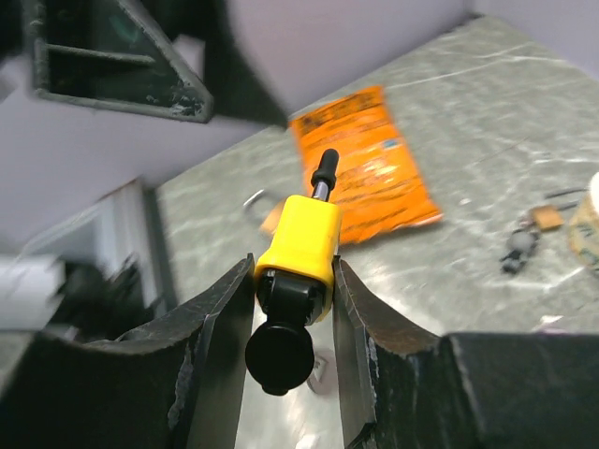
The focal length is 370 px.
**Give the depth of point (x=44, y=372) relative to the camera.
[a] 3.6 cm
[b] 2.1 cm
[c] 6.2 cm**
[a] 3.6 cm

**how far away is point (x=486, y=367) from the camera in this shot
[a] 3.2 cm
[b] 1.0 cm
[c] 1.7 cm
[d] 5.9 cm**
[a] 3.2 cm

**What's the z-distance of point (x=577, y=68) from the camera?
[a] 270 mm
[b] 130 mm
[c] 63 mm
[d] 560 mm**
[d] 560 mm

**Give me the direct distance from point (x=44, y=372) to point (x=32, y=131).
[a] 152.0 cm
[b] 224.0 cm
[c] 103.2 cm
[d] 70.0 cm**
[d] 70.0 cm

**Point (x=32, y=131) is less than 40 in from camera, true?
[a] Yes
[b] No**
[a] Yes

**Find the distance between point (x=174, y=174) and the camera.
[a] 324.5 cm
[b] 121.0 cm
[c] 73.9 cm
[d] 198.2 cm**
[c] 73.9 cm

